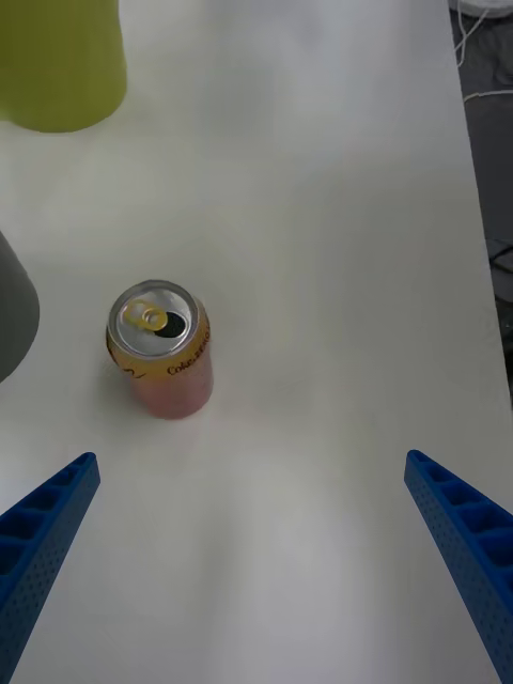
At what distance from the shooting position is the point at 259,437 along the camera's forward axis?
35.1 cm

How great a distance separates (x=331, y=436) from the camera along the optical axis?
1.165ft

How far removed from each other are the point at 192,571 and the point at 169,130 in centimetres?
46.3

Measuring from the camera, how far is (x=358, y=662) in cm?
29.1

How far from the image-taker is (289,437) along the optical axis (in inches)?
13.87

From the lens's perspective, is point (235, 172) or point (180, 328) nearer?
point (180, 328)

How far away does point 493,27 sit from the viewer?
6.143 feet

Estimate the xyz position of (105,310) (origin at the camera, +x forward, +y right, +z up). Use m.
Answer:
(0.391, -0.140, 0.032)

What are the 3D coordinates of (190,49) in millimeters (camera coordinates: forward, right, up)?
(558, -86, 395)

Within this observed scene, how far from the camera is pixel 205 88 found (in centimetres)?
52.9

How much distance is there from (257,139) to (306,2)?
0.990 feet

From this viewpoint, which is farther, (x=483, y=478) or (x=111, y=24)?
(x=111, y=24)

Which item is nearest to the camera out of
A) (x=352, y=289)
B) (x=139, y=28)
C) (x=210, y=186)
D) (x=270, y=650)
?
(x=270, y=650)

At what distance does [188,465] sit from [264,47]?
558mm

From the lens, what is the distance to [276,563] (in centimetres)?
31.3

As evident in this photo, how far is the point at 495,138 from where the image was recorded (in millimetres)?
1621

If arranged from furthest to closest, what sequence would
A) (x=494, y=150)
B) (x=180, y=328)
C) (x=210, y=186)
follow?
(x=494, y=150) > (x=210, y=186) > (x=180, y=328)

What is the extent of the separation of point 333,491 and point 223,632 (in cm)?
12.8

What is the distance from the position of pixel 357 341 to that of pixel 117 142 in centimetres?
35.4

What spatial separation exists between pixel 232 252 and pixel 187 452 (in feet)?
0.664

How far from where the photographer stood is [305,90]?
0.538 m

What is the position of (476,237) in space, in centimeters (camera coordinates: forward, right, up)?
(45.6, 24.2, 11.6)

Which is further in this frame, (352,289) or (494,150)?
(494,150)
